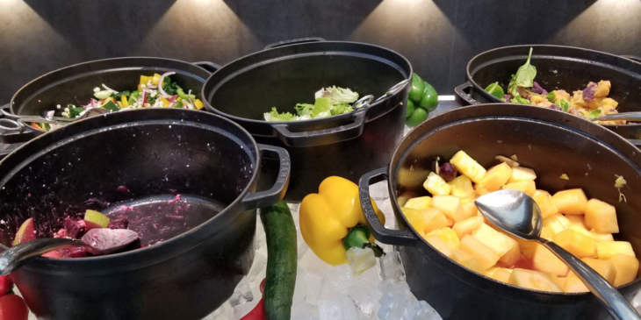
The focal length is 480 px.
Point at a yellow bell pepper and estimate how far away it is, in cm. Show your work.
Location: (332, 218)
Edges: (320, 258), (343, 178)
Span in pixels = √((343 − 320)² + (258 − 178)²) = 83 px
Actual span ≈ 9.1 cm
Distance from the camera = focal length × actual span ÷ span in pixels = 480 × 9.1 ÷ 83 = 52.6 cm
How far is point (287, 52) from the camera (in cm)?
69.4
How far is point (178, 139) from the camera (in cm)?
56.0
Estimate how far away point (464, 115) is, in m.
0.53
